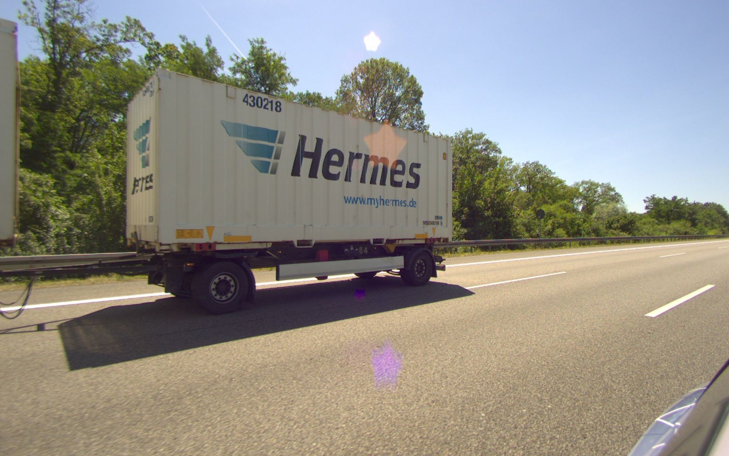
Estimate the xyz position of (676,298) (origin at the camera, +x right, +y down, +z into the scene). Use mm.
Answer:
(6469, 1400, 8251)

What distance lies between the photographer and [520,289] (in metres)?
9.39

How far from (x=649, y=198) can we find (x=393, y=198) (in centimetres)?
8439

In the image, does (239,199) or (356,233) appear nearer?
(239,199)

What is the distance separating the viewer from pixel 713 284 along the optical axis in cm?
1042

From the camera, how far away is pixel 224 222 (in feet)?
21.5

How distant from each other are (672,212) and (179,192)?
3411 inches

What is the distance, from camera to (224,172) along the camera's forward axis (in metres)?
6.59

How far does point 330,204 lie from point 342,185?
50cm

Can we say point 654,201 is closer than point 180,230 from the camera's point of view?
No

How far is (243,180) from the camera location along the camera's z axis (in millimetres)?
6838

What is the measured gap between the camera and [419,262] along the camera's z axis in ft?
32.7

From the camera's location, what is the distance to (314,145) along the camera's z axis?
25.6 feet

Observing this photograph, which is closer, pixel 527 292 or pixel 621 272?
pixel 527 292

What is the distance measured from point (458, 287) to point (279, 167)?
5.14m

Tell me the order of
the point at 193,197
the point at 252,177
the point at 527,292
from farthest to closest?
the point at 527,292, the point at 252,177, the point at 193,197

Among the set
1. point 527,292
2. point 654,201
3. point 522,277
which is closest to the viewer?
point 527,292

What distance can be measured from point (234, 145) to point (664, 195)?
86288mm

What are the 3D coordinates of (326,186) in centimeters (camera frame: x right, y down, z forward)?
(-79, -82, 804)

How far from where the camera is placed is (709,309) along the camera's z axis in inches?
283

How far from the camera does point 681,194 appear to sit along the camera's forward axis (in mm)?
70339

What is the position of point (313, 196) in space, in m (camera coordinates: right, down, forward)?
(-1.03, -0.61, 7.80)

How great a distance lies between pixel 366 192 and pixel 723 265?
52.2ft
